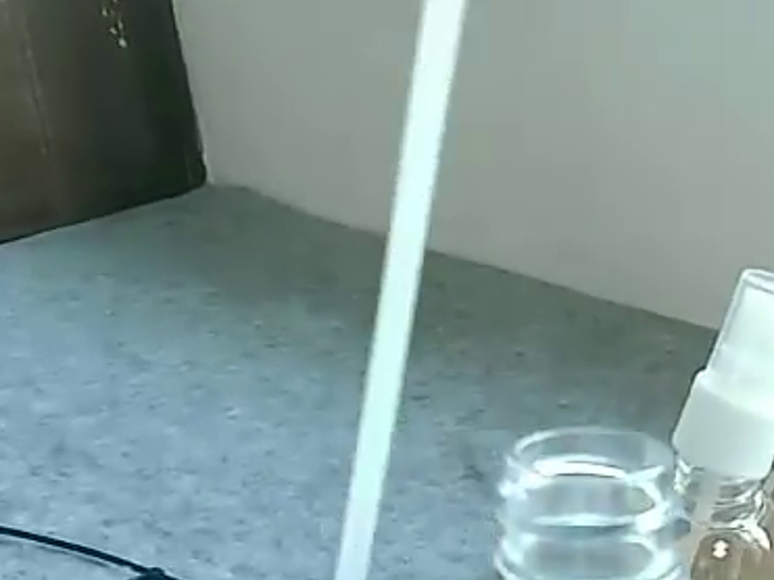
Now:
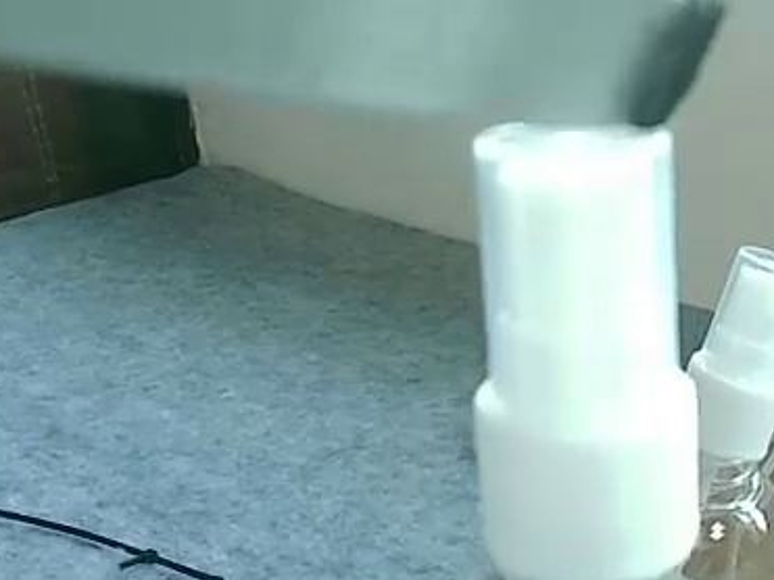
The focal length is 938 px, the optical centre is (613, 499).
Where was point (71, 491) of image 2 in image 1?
[78, 509]
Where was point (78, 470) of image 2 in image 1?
[84, 488]
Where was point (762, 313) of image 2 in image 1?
[765, 334]
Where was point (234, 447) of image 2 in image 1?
[239, 465]
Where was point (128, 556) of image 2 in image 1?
[134, 573]
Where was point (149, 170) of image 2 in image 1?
[155, 189]
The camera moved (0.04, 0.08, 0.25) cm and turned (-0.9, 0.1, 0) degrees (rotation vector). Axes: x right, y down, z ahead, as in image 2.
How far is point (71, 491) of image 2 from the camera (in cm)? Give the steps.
In image 1: (78, 509)
Lens distortion: small
Corrected for the turn = (78, 509) rotated by (0.9, -0.1, 0) degrees = (76, 494)
Shift in x = 76 - 71 = 5 px, too small to triangulate
Estimated depth ≈ 36.9 cm
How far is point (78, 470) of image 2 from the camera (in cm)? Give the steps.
In image 1: (84, 488)
Lens distortion: small
Corrected for the turn = (84, 488) rotated by (0.9, -0.1, 0) degrees = (82, 473)
Shift in x = 82 - 78 = 4 px, too small to triangulate
Estimated depth ≈ 38.0 cm
